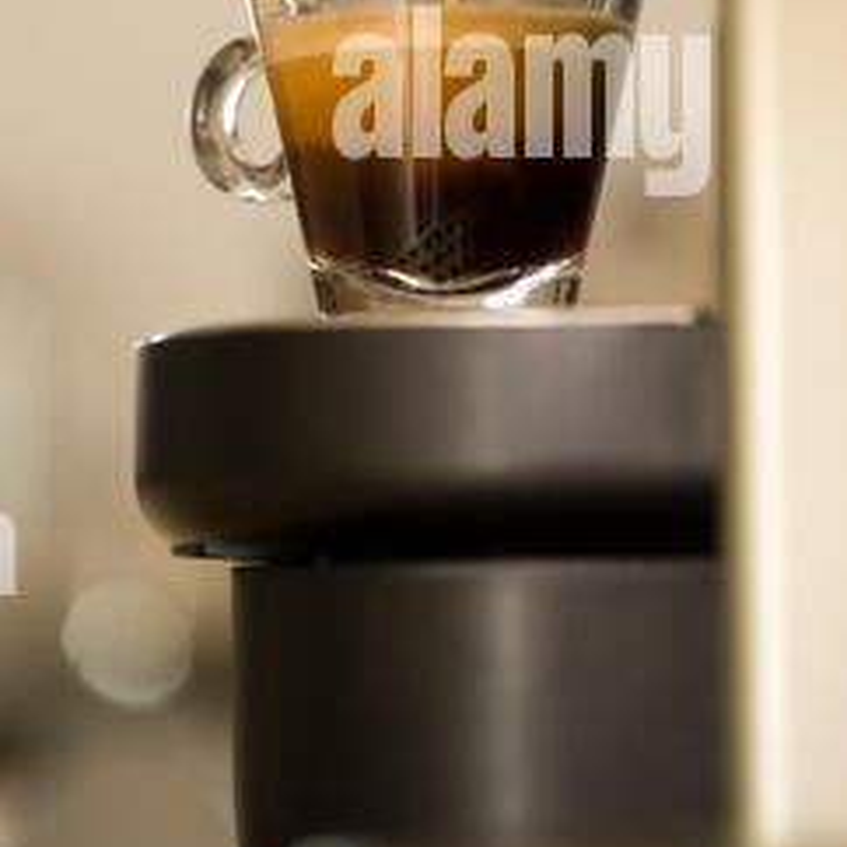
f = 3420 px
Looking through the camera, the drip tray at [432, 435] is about 47.1 cm away.
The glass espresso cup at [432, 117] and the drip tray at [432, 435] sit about 8.8 cm from each other.
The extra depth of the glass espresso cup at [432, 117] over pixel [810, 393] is 9.7 cm.
